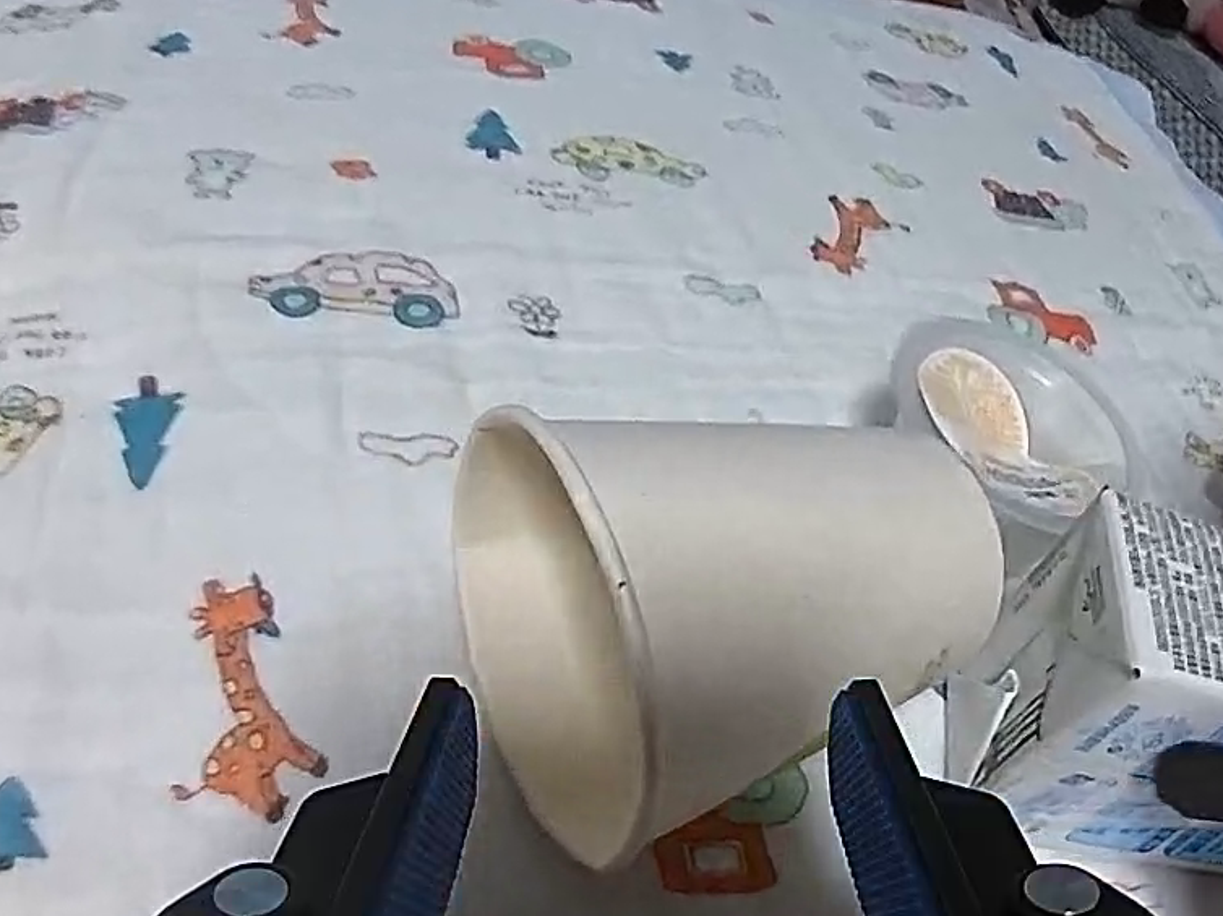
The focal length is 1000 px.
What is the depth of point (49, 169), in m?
0.26
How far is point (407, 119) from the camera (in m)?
0.32
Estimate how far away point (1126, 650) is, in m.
0.14
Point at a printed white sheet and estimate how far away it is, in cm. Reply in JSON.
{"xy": [47, 409], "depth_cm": 20.7}
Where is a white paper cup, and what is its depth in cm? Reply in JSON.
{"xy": [669, 592], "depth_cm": 13.7}
